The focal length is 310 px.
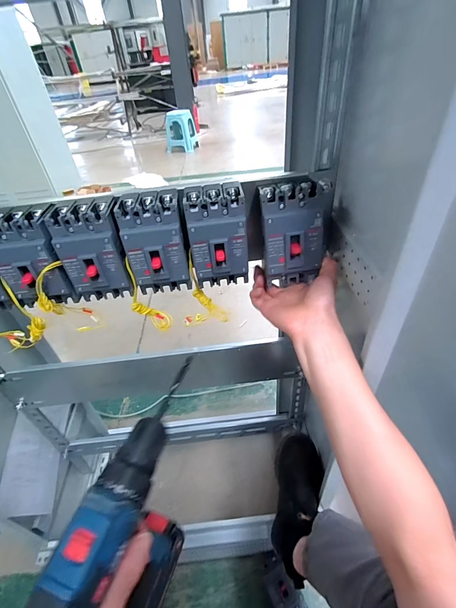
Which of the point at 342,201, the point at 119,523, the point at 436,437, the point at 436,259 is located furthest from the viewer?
the point at 436,259

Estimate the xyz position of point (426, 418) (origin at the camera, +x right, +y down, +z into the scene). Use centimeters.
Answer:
(46.1, 26.7, 70.9)

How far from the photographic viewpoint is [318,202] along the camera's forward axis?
38.0cm

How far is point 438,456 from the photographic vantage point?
2.229ft

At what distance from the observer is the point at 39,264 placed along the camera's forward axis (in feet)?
1.283

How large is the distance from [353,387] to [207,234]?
248 mm

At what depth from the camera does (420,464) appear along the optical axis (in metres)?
0.312

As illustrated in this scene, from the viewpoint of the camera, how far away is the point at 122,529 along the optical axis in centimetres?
24.0

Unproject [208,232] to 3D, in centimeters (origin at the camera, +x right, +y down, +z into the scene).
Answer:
(-2.4, -9.1, 38.4)

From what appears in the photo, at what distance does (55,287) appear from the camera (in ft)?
1.366

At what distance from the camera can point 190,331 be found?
4.757ft

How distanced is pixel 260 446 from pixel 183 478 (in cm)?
26.9

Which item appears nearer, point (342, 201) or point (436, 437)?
point (342, 201)

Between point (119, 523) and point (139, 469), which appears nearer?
point (119, 523)

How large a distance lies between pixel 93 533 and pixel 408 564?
10.89 inches

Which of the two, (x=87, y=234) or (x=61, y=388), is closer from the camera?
(x=87, y=234)

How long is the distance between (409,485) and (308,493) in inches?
17.48

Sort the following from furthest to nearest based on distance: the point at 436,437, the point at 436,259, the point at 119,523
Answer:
the point at 436,259
the point at 436,437
the point at 119,523

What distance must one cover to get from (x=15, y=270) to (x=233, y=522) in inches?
28.12

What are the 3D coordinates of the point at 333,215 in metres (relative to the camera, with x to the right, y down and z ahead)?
(0.160, -0.134, 0.463)

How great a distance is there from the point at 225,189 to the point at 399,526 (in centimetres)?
40.9

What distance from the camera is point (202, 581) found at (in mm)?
796

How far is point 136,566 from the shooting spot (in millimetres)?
258
